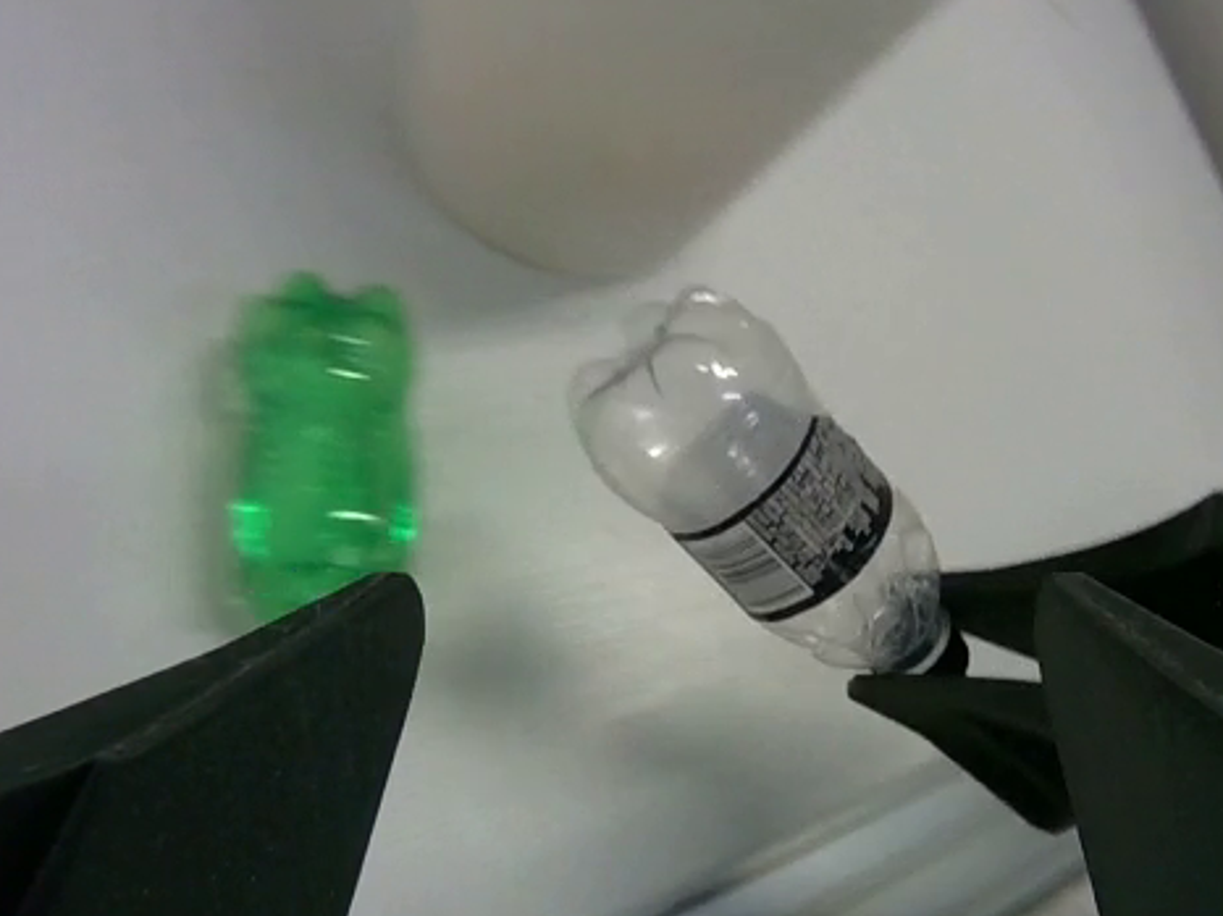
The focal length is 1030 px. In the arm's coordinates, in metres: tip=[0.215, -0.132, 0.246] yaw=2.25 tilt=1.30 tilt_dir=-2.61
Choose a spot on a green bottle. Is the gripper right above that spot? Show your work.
Green bottle: pixel (324, 505)
Spot straight below the gripper: (413, 766)
Error right in the picture ≈ -0.044 m
Error up in the picture ≈ 0.076 m
Picture right, in the arm's axes = (cos(yaw), sin(yaw)) = (cos(2.25), sin(2.25)) = (-0.628, 0.778)
Picture up, in the arm's axes = (-sin(yaw), cos(yaw)) = (-0.778, -0.628)
Move = error right × picture right + error up × picture up = -0.044 × (-0.628, 0.778) + 0.076 × (-0.778, -0.628) = (-0.031, -0.082) m
New position = tip + move = (0.215, -0.132) + (-0.031, -0.082) = (0.184, -0.214) m
Distance to move = √((-0.031)² + (-0.082)²) = 0.088 m
Lined up (within 0.02 m)? 0.088 ≥ 0.02, so no
